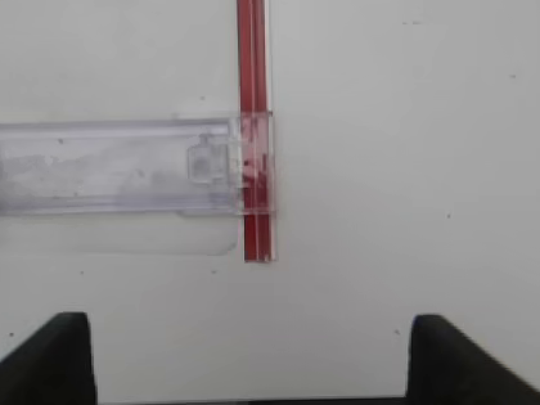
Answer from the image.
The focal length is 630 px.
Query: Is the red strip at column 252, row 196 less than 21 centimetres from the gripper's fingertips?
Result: Yes
